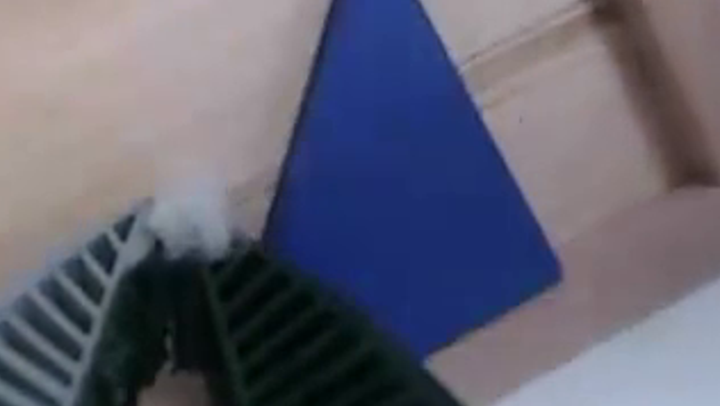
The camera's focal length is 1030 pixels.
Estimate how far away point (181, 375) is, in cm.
12.4
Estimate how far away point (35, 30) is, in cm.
11.9
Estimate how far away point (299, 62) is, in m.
0.12
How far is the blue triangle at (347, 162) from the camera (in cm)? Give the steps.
Real size ≈ 2.7 cm
Edge pixels: (271, 203), (470, 97)
Size in the image = √((470 − 271)² + (203 − 97)²) = 225 px
Depth = focal length × real size / size in the image = 1030 × 2.7 / 225 = 12.4 cm
